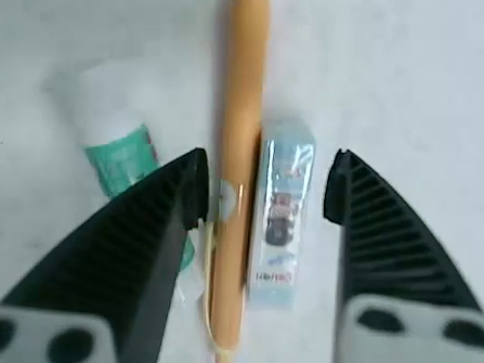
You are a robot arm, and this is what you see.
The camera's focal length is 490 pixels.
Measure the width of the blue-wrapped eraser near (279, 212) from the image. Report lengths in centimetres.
1.5 centimetres

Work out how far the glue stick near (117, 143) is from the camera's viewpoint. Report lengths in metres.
0.155 metres

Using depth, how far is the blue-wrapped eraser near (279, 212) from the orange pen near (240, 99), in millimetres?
37 millimetres

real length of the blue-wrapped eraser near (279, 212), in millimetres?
62 millimetres

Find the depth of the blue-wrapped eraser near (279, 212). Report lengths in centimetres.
15.2 centimetres

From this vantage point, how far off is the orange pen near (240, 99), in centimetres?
14.9 centimetres

